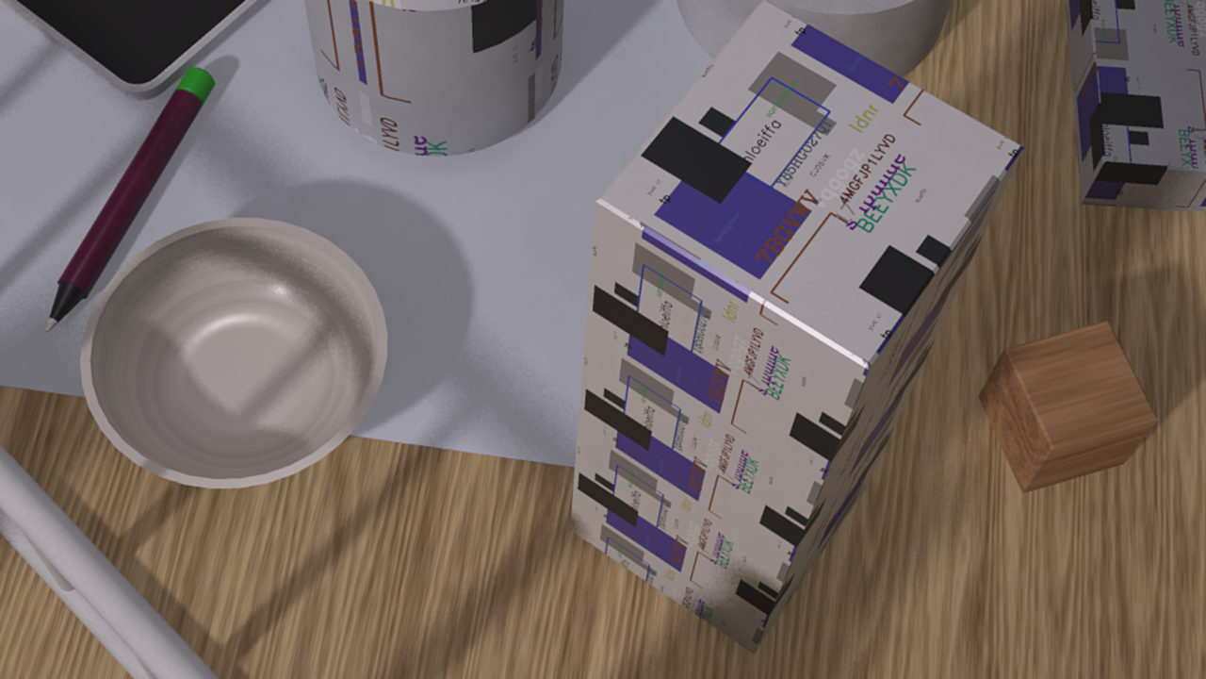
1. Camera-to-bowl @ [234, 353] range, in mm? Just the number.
555
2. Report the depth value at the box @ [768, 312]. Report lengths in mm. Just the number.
359
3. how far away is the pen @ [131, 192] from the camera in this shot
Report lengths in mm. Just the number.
574
